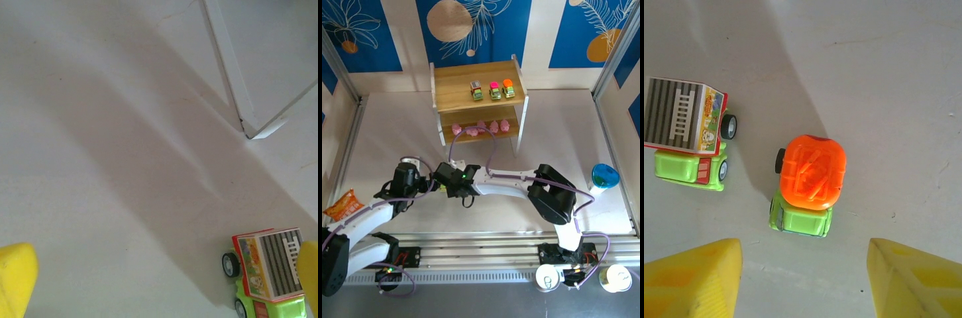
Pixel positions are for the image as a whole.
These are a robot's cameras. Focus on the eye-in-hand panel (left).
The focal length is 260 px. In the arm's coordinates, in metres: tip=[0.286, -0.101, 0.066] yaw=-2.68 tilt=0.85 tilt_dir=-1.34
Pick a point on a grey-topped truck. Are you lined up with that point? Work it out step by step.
Grey-topped truck: at (266, 268)
Where the gripper would land if it went straight down: (141, 257)
Offset right in the image ≈ 0.052 m
Offset up in the image ≈ -0.006 m
Image right, in the arm's axes = (cos(yaw), sin(yaw)) = (cos(-2.68), sin(-2.68)) = (-0.895, -0.445)
Image up, in the arm's axes = (-sin(yaw), cos(yaw)) = (0.445, -0.895)
Move = offset right × image right + offset up × image up = 0.052 × (-0.895, -0.445) + (-0.006) × (0.445, -0.895) = (-0.049, -0.018) m
Goal = tip + move = (0.286, -0.101) + (-0.049, -0.018) = (0.237, -0.119) m
Length of the move = √((-0.049)² + (-0.018)²) = 0.052 m
Lined up (within 0.02 m)? 0.052 ≥ 0.02, so no
